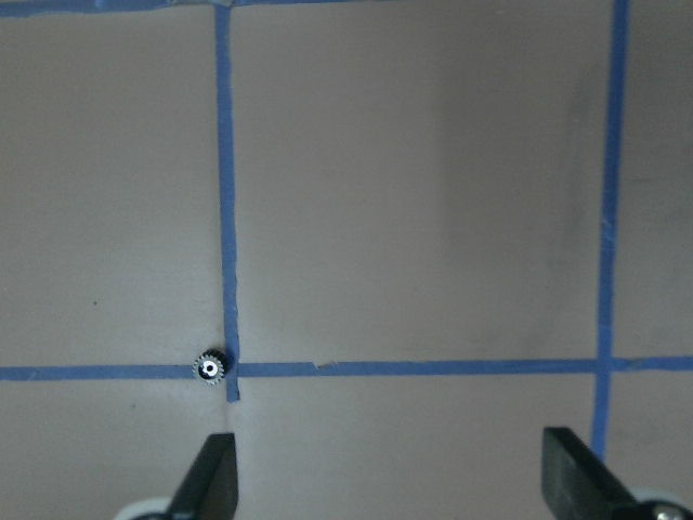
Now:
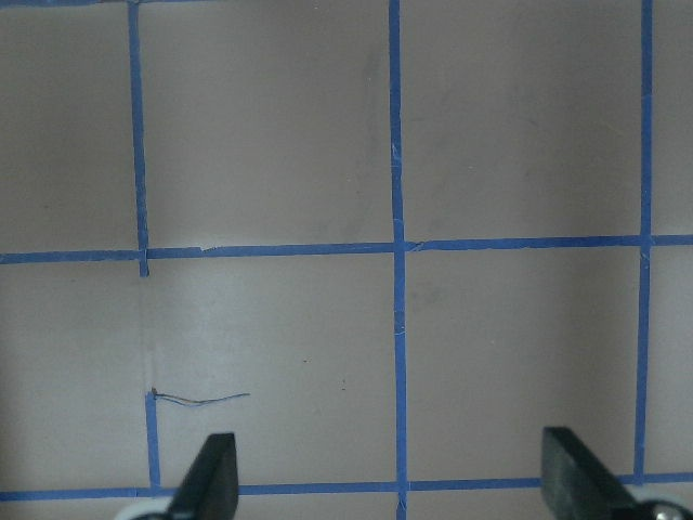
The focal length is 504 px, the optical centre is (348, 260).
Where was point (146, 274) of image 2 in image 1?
[236, 398]
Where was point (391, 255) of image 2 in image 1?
[591, 376]
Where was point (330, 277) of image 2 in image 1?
[501, 407]
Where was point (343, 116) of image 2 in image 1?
[531, 175]
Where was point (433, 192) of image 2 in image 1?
[660, 287]
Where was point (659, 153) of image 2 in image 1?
out of view
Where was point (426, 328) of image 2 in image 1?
[634, 479]
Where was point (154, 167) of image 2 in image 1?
[249, 248]
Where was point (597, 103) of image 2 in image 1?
out of view
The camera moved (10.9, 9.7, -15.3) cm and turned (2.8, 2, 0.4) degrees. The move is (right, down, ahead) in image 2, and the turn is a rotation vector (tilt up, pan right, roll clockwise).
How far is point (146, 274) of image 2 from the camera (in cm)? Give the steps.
Same point in image 1: (236, 398)
Lens distortion: small
Corrected for the turn = (236, 398) rotated by (-2.8, -2, -0.4) degrees = (217, 427)
Parallax in y = 427 - 274 = 153 px
Pixels from centre = 427 - 260 = 167 px
Depth = (focal length * move down - pixels from centre * move ahead) / parallax = (504 * 9.7 - 167 * (-15.3)) / 153 = (4888.8 - (-2555.1)) / 153 = 7443.9 / 153 = 48.7 cm
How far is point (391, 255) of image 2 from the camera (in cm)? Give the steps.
Same point in image 1: (591, 376)
Lens distortion: small
Corrected for the turn = (591, 376) rotated by (-2.8, -2, -0.4) degrees = (573, 399)
Parallax in x = 573 - 391 = 182 px
Pixels from centre = 573 - 348 = 225 px
Depth = (focal length * move right - pixels from centre * move ahead) / parallax = (504 * 10.9 - 225 * (-15.3)) / 182 = (5493.6 - (-3442.5)) / 182 = 8936.1 / 182 = 49.1 cm
